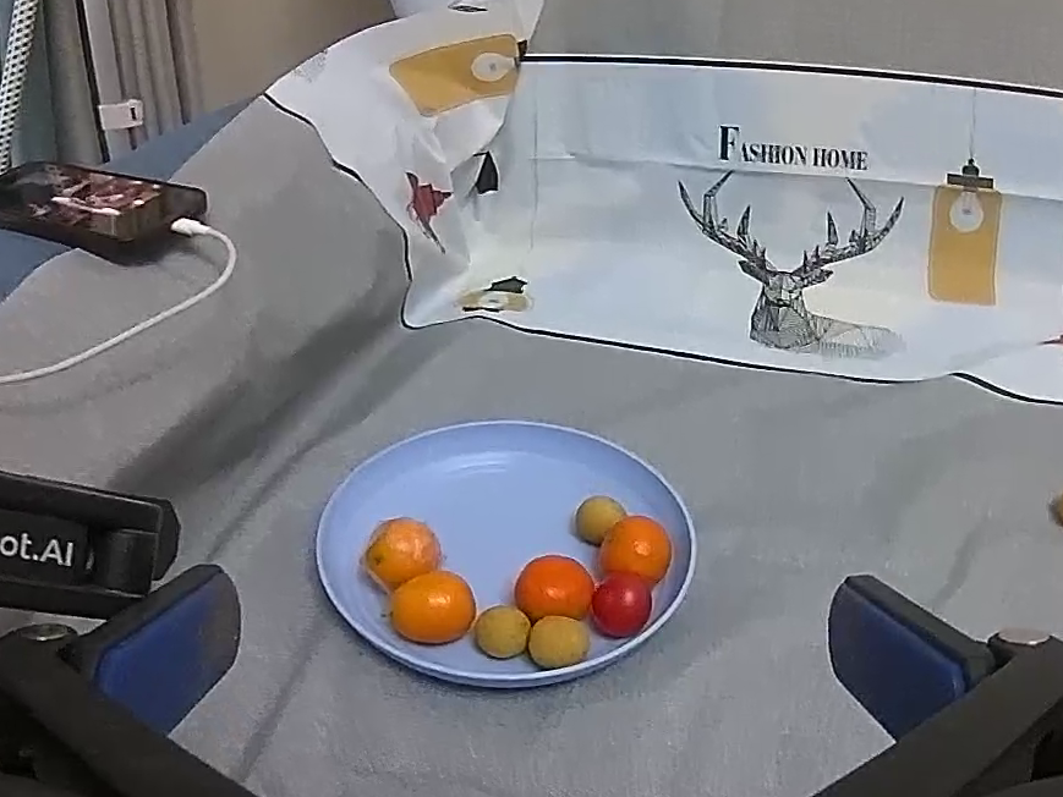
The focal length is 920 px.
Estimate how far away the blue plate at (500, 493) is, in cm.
47.6
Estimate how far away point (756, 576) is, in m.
0.473
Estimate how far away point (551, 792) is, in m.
0.358
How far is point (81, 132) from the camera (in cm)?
90.8
